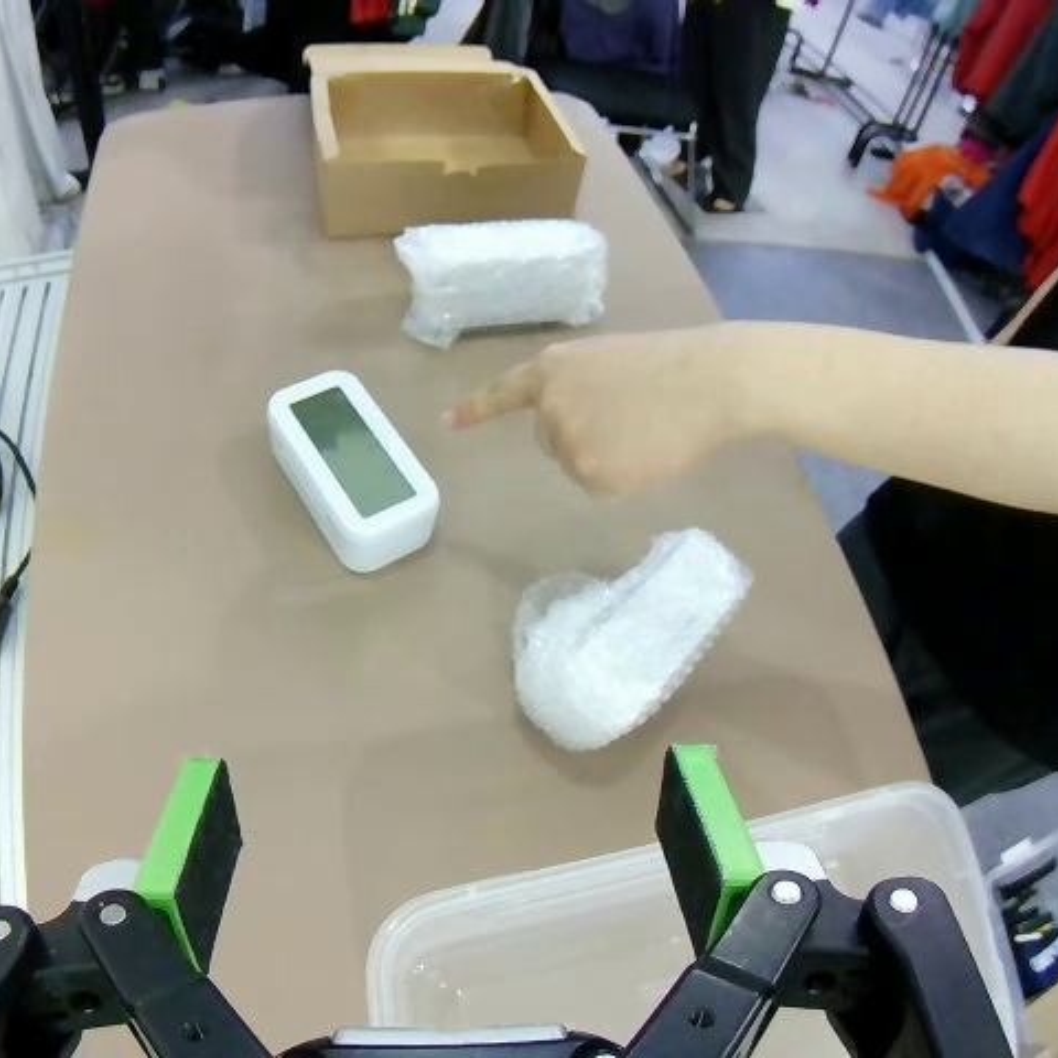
Hey, how wide's the lumps? Roughly is fine. Answer: 3 inches
Which has more distance from the camera: the lumps or the bare clock? Answer: The lumps
The bare clock at (355, 466) is how far from the lumps at (499, 281)? Roughly is fine. Answer: 8 inches
